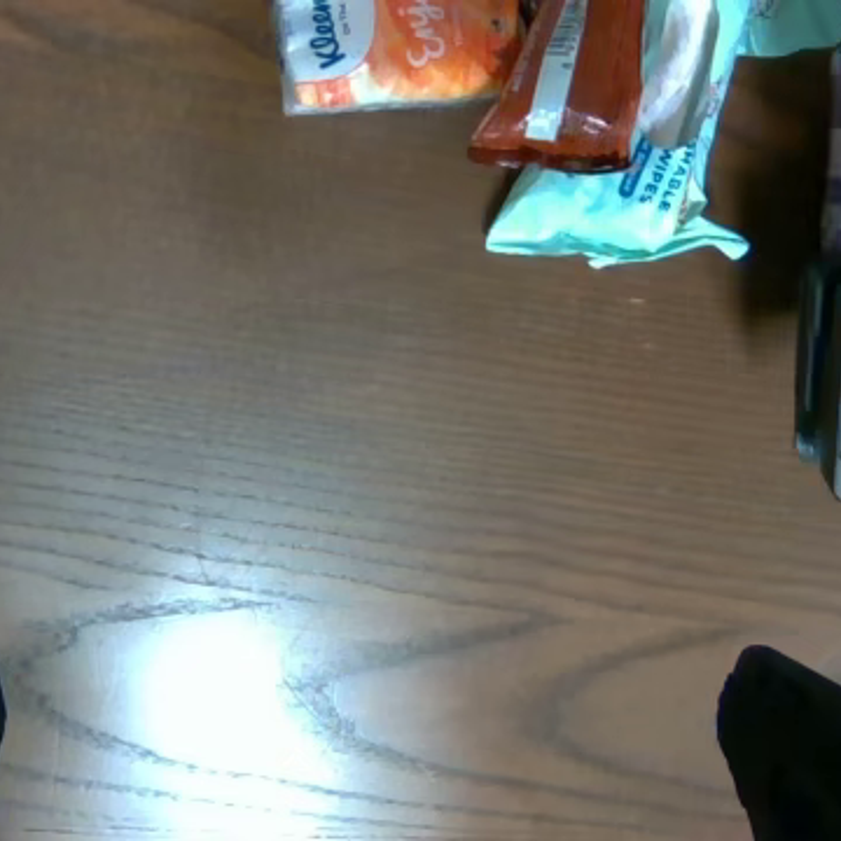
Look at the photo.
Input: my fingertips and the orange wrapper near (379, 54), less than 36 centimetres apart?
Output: Yes.
